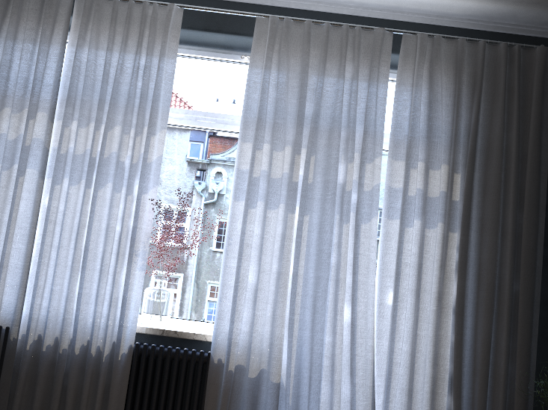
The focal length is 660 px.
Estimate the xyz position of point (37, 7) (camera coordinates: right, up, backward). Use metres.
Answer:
(-1.44, 1.21, -4.04)

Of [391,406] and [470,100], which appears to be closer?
[391,406]

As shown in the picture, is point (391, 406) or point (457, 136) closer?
point (391, 406)

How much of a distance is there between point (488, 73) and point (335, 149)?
1062 mm

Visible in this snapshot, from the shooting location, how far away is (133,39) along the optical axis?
4030 mm

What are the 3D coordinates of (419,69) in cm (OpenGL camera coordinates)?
(86, 81, -402)

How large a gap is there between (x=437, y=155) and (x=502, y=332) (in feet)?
3.51

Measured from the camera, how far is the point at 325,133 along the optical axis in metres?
3.96

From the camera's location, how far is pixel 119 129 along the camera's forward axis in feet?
12.8

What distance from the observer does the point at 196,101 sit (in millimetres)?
4372

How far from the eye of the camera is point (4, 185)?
3821mm

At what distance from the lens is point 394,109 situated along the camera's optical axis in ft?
13.2

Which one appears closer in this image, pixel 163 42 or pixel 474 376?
pixel 474 376

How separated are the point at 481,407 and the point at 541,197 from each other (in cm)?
127

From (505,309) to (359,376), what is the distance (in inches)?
35.8

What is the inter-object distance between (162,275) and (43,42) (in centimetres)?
158

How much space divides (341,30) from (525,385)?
232cm

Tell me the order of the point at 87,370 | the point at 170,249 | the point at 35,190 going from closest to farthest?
the point at 87,370 < the point at 35,190 < the point at 170,249

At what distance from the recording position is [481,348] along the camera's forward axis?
3.72 meters

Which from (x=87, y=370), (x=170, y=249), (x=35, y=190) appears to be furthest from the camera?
(x=170, y=249)

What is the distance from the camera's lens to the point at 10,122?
389 cm

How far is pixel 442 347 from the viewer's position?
12.1 feet

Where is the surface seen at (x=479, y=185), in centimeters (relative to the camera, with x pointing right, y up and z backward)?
(120, 11, -395)
